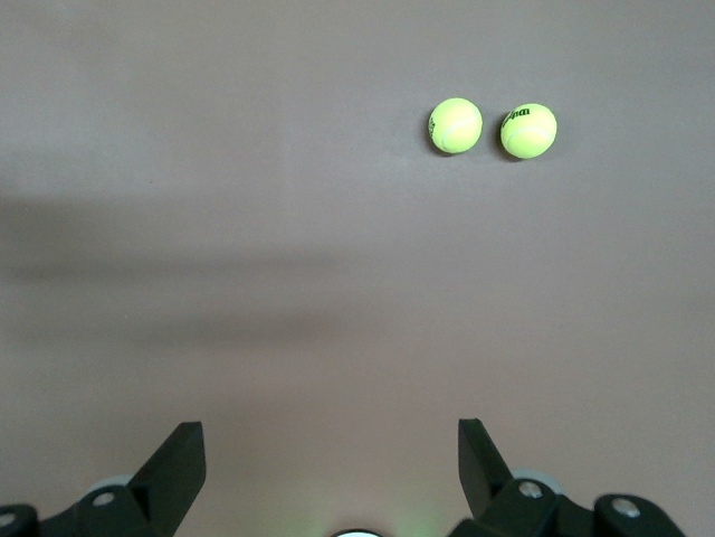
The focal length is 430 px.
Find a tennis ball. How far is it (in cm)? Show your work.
Pixel: (455, 120)
Endpoints: (455, 97), (455, 152)
Span in pixels = 152 − 97 = 55 px
True span ≈ 6.7 cm
Depth = focal length × true span ÷ span in pixels = 430 × 6.7 ÷ 55 = 52.4 cm
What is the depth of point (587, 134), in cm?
58.9
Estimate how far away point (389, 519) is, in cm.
70.3
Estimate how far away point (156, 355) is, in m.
0.656
